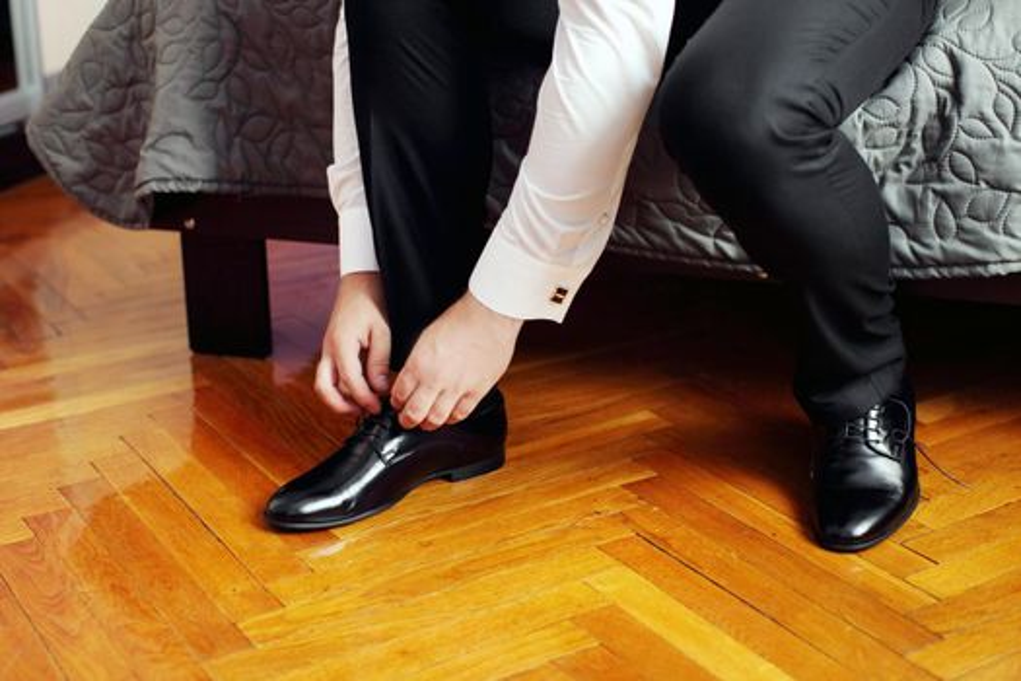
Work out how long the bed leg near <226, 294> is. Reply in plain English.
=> 0.5 feet, roughly.
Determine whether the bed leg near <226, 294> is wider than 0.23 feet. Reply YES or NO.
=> YES
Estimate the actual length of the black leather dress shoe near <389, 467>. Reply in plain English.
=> Roughly 0.9 feet.
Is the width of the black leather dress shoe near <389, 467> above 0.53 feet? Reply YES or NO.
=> NO
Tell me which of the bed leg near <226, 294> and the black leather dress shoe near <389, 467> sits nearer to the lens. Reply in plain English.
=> It looks like the black leather dress shoe is nearer.
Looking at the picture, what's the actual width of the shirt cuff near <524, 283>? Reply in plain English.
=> About 0.2 feet, judging by the image.
